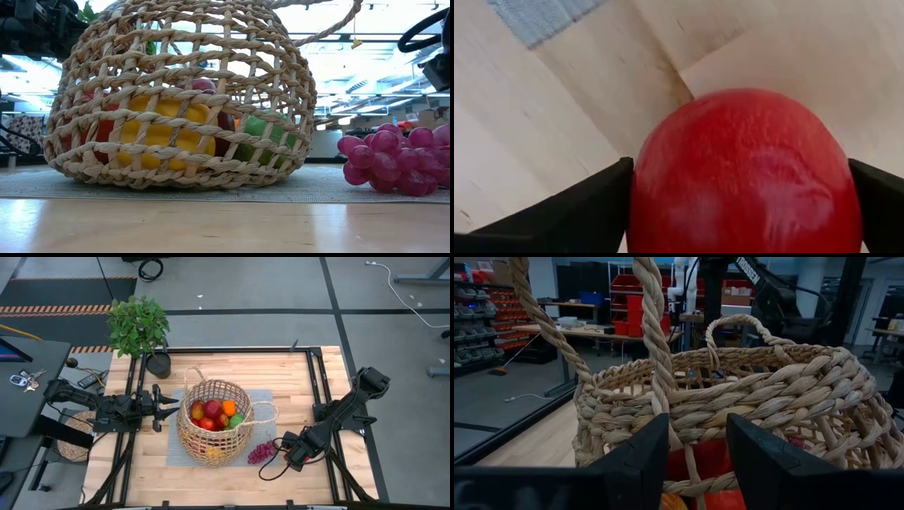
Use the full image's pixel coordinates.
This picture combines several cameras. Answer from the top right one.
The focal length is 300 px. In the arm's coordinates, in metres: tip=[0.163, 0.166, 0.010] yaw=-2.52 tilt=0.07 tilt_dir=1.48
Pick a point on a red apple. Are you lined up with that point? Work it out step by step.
Red apple: at (743, 184)
Where the gripper would land: (743, 168)
Error right in the picture ≈ -0.003 m
Error up in the picture ≈ 0.017 m (measured parallel to the ground, though from here the point appears below the landing spot)
Picture right, in the arm's axes = (cos(yaw), sin(yaw)) = (cos(-2.52), sin(-2.52)) = (-0.813, -0.582)
Picture up, in the arm's axes = (-sin(yaw), cos(yaw)) = (0.582, -0.813)
Move = error right × picture right + error up × picture up = -0.003 × (-0.813, -0.582) + 0.017 × (0.582, -0.813) = (0.012, -0.012) m
Target = tip + move = (0.163, 0.166) + (0.012, -0.012) = (0.175, 0.154) m
Distance to move = √(0.012² + (-0.012)²) = 0.017 m
Lined up (within 0.02 m)? 0.017 < 0.02, so yes
